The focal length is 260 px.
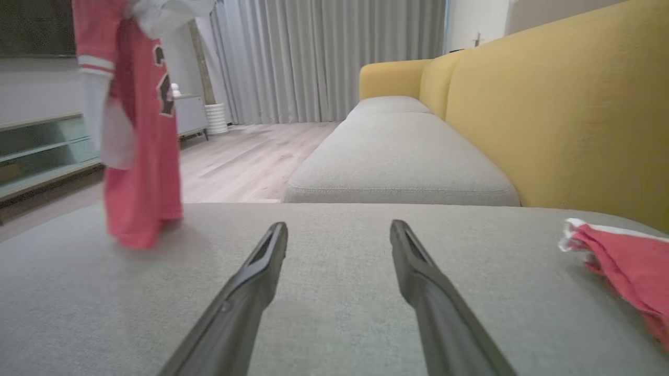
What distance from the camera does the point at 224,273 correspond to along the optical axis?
27.3 centimetres

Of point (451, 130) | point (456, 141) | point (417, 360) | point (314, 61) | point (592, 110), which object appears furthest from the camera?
point (314, 61)

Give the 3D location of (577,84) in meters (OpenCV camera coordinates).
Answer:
(0.426, -0.220, 0.432)

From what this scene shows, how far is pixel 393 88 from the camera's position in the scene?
8.375 ft

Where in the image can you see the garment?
[141, 157]

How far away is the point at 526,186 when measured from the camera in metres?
0.57

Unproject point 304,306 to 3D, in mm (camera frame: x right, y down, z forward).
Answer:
(-27, 86, 227)

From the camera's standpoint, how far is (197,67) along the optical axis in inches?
120.18

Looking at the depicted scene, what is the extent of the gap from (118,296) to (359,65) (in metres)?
3.61

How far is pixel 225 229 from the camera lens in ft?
1.19

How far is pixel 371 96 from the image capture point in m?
2.67

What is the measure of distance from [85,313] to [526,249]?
463 millimetres

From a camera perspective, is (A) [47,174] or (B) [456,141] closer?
(B) [456,141]

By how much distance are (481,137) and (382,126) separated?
368mm

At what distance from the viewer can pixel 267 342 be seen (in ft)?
0.65

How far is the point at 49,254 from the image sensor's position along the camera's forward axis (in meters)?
0.34

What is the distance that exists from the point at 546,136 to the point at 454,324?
2.043 feet

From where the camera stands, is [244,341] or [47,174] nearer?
[244,341]
